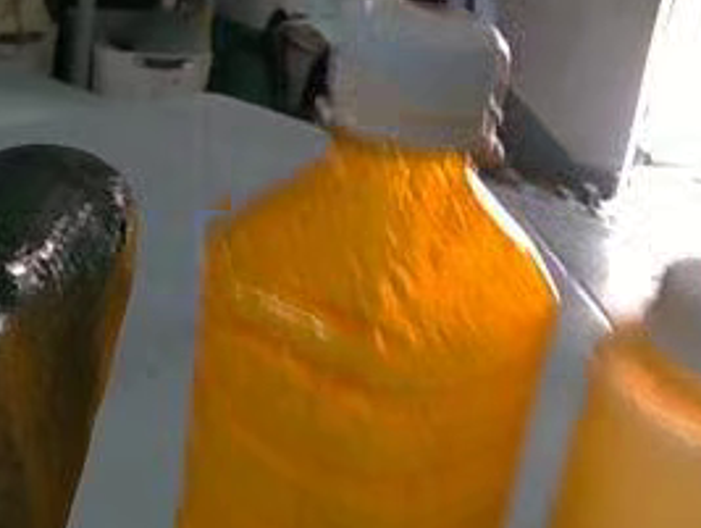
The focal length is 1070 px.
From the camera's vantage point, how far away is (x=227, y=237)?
19.7 cm

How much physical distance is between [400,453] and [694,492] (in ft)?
0.162

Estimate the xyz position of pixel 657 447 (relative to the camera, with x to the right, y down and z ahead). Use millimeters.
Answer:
(52, 31, 182)

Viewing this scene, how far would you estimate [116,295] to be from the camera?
9.6 centimetres

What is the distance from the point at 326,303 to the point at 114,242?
88mm

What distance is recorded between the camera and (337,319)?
180 millimetres

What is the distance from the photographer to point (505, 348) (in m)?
0.185

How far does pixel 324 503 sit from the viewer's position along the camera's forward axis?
18.7 cm

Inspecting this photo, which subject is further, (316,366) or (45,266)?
(316,366)

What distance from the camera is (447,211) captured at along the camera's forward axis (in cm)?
18.5

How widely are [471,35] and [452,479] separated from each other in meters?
0.077

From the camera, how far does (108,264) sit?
0.092 m

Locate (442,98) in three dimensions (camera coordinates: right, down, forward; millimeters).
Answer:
(16, -29, 182)

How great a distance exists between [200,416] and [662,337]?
0.085 meters

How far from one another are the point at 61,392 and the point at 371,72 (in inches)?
4.47

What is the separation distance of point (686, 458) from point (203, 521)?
89mm

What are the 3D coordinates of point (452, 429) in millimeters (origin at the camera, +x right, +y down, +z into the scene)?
(17, 28, 183)

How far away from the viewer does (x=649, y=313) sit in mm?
193

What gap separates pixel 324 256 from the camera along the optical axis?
0.598ft
